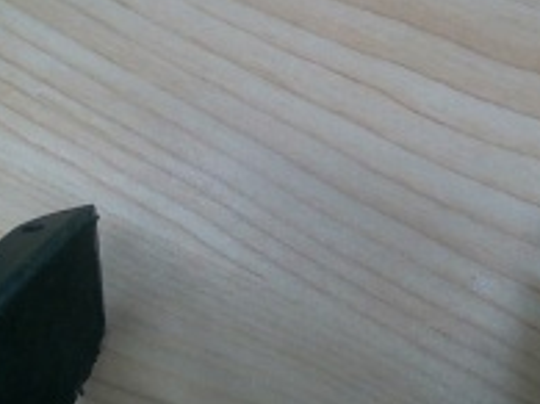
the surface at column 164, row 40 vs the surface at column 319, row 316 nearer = surface at column 319, row 316
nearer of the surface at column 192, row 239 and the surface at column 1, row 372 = surface at column 1, row 372
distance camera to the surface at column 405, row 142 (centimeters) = 12.1
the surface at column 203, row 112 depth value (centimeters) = 12.5
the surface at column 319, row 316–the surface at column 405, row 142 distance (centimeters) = 4.0
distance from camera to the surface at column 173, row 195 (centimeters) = 11.6
